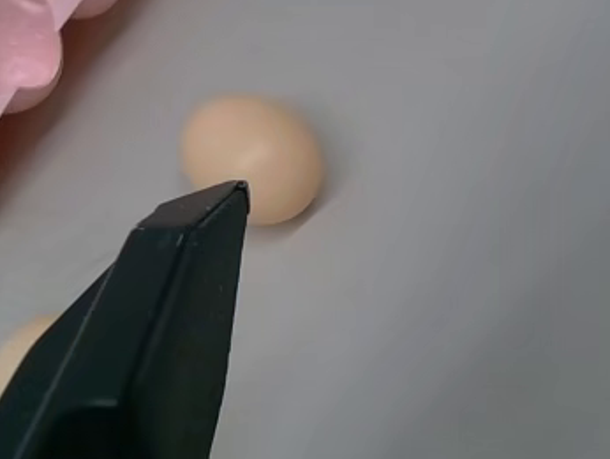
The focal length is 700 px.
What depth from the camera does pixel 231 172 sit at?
0.208 metres

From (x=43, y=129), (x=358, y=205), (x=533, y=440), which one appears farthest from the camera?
(x=43, y=129)

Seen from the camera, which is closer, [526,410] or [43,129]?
[526,410]

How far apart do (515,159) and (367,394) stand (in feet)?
0.294

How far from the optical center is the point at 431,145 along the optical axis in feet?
0.754

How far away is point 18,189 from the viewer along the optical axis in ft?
0.821

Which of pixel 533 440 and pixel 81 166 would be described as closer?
pixel 533 440

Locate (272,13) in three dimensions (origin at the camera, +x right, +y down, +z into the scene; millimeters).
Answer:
(-12, -83, 264)

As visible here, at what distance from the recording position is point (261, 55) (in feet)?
0.842

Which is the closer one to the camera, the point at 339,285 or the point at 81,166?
the point at 339,285

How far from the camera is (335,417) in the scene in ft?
0.653

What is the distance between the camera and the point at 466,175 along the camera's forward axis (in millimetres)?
223

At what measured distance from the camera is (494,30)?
24.6cm

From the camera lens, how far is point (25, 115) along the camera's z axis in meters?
0.264

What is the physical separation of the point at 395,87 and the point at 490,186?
51 millimetres

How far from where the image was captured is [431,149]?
0.229 metres

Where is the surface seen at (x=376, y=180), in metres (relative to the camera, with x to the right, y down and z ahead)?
(0.024, -0.016, 0.227)

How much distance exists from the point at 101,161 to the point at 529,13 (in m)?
0.165

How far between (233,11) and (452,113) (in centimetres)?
9.7

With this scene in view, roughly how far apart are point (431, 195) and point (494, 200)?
2.0 centimetres

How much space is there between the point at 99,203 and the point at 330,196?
7.9cm

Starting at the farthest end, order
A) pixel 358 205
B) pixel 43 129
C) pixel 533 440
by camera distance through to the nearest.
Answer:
pixel 43 129, pixel 358 205, pixel 533 440

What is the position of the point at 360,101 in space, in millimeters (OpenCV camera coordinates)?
(20, -45, 242)
